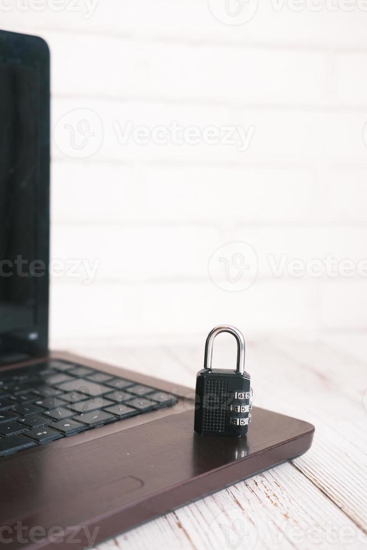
1. Does the padlock shackle near (239, 346) measure less than 10 millimetres from side to side? Format: JSON
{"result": false}
2. How wide does the black combination padlock near (223, 392) measure (millimetres)? Format: JSON
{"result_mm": 30}
3. Measure longest side of the black combination padlock near (223, 392). Use millimetres. Format: JSON
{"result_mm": 61}
